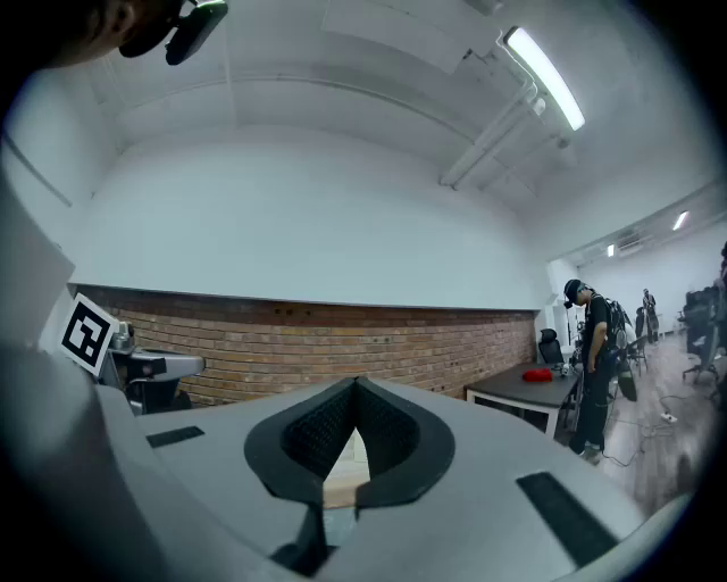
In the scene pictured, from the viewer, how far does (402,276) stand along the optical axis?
1.16 meters

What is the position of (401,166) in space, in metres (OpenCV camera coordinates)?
(0.396, -1.253, 1.473)

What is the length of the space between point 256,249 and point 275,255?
0.400 ft

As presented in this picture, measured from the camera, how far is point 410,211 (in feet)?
4.39

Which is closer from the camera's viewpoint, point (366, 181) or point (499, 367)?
point (366, 181)

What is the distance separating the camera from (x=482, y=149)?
1.11 meters

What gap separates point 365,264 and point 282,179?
34.23 inches

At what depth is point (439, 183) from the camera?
1.60 m

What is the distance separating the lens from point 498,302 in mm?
1457

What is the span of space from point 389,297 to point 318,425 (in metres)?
1.04

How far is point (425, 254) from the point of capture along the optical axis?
4.178 feet

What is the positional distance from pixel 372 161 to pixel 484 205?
5.175ft

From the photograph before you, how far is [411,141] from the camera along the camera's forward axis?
1.46 meters

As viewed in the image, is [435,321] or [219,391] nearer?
[219,391]

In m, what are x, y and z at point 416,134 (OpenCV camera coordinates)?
(0.566, -1.637, 1.376)

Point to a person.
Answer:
(592, 364)

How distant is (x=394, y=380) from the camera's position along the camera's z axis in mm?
1115

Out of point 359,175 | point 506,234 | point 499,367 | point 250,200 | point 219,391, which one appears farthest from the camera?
point 506,234
